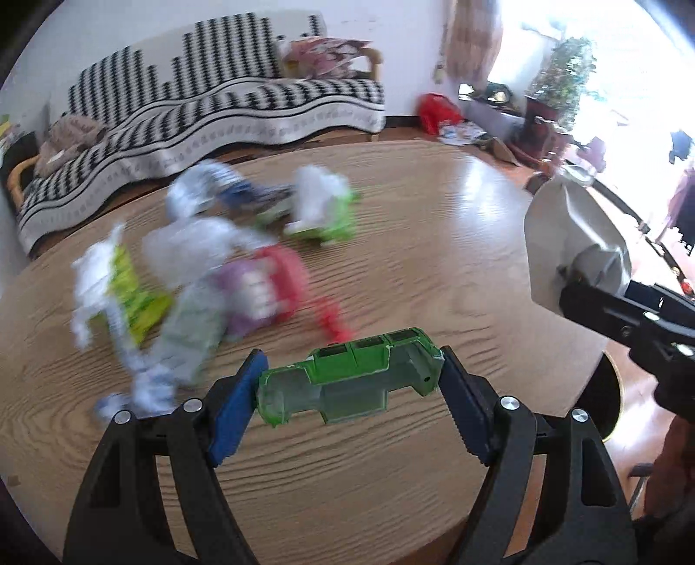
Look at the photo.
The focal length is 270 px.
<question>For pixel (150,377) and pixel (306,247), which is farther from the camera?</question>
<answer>pixel (306,247)</answer>
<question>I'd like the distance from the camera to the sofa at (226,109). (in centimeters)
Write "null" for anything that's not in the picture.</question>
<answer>68.4 cm</answer>
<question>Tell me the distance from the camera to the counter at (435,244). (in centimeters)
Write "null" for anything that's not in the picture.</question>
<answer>28.4 cm</answer>
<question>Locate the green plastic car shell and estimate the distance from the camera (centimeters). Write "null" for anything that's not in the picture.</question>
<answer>(354,374), 9.4 cm</answer>
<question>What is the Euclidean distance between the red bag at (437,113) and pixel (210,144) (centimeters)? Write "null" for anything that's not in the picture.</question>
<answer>180.5 cm</answer>
